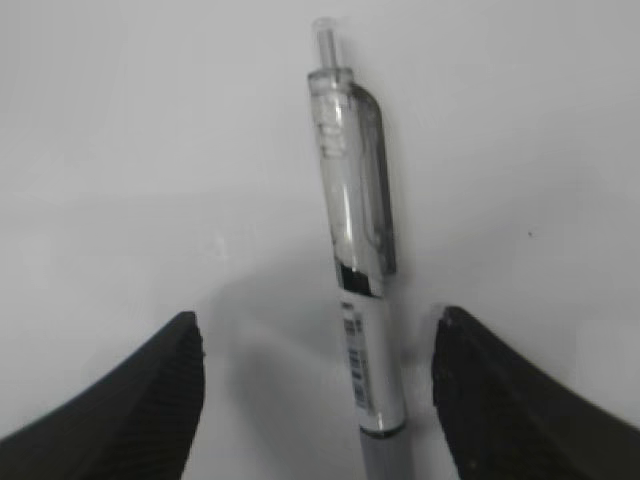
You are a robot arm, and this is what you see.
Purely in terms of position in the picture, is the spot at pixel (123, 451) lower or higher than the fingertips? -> Lower.
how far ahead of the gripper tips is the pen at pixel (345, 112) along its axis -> Roughly 0.014 meters.
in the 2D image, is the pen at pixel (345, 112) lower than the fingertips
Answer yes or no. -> No.
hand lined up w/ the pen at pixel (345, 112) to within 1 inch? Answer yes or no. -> No.
